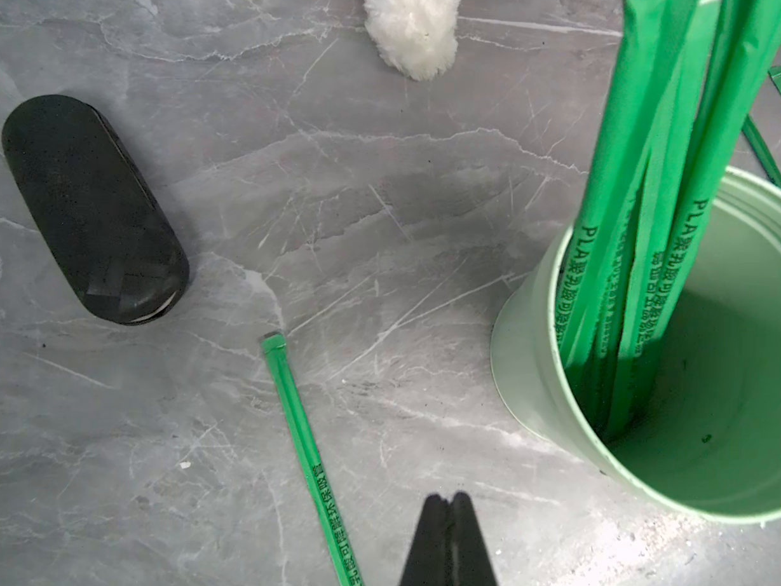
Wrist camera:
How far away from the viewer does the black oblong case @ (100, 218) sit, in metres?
0.258
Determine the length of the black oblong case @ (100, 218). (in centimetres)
16.7
